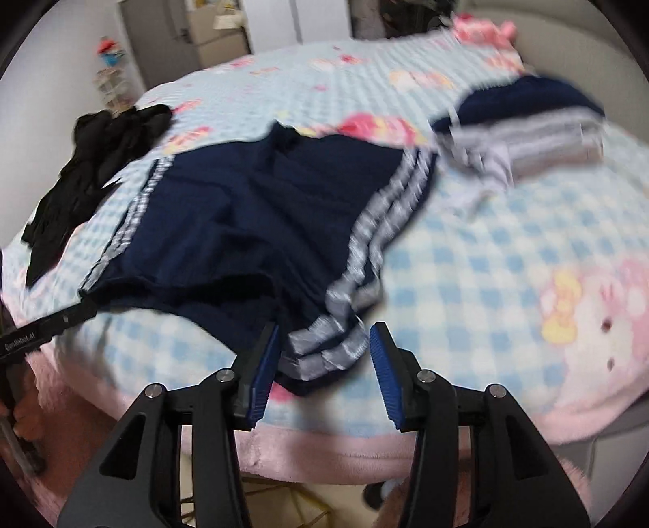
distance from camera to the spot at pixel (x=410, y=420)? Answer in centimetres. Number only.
6
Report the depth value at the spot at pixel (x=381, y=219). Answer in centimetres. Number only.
18
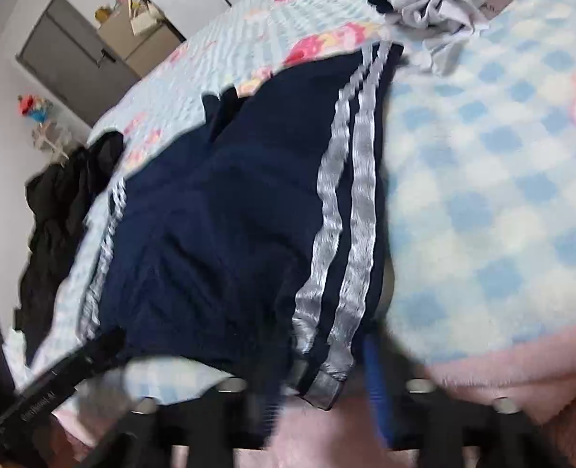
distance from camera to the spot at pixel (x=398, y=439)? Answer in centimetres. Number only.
6
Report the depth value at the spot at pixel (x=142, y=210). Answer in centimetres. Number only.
29
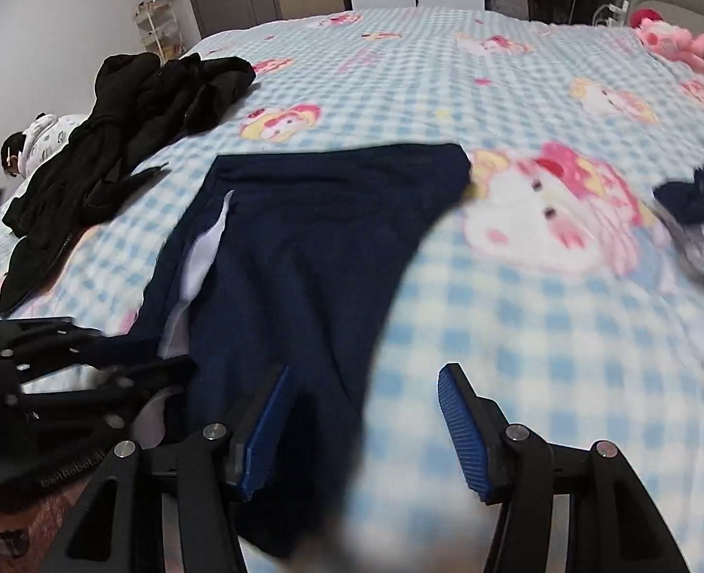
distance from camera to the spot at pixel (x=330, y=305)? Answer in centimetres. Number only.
17
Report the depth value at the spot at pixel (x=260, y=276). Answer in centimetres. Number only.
19
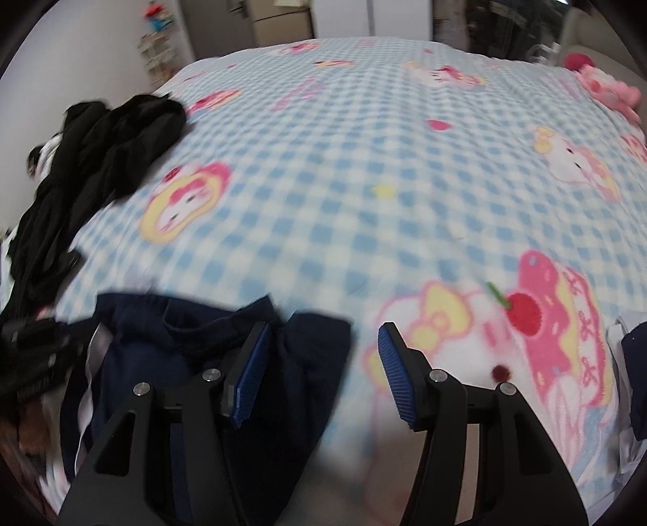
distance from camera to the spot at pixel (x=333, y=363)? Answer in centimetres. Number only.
12
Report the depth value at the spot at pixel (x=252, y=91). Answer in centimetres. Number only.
42
